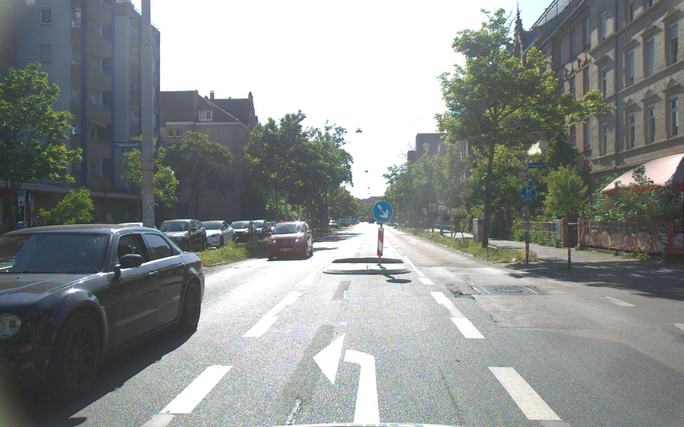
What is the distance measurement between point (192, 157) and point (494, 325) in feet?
184

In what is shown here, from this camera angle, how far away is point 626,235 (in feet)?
70.7

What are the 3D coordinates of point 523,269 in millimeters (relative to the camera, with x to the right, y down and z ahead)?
(5339, 1710, 17450)

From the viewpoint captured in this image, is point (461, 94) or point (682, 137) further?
point (682, 137)

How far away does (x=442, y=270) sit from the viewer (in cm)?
1671

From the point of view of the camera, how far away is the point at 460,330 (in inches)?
302

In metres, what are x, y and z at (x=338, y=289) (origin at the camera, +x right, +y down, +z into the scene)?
(-0.18, 1.61, 12.18)

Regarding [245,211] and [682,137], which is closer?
[682,137]

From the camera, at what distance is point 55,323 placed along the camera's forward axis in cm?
488

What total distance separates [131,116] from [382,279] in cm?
4928

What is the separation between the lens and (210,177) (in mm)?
60626

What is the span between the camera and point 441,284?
1290 centimetres

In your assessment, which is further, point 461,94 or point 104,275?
point 461,94

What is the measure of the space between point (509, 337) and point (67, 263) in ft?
18.4

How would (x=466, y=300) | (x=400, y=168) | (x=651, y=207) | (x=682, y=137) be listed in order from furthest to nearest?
(x=400, y=168)
(x=682, y=137)
(x=651, y=207)
(x=466, y=300)

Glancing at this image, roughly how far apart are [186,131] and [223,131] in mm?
4706

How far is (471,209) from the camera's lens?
56.8 metres

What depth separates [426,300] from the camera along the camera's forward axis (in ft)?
34.0

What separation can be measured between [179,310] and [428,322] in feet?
11.4

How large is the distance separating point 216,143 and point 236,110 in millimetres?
7400

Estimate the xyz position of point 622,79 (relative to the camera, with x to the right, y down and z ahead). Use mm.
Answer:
(16828, -7629, 35165)

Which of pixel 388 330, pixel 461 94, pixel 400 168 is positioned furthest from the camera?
pixel 400 168

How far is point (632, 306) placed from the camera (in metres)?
9.49
